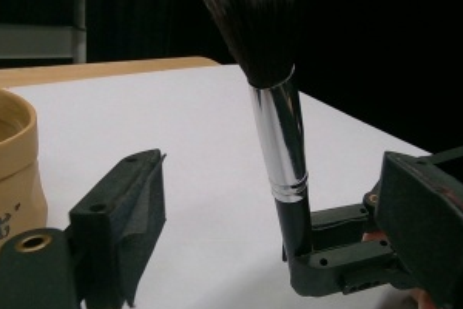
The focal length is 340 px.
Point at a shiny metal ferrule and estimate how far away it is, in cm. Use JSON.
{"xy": [277, 102], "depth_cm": 8.5}
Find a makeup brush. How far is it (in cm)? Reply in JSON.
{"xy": [253, 0], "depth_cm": 6.5}
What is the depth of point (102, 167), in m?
0.270
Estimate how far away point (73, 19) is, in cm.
156.7
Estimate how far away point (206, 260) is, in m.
0.216
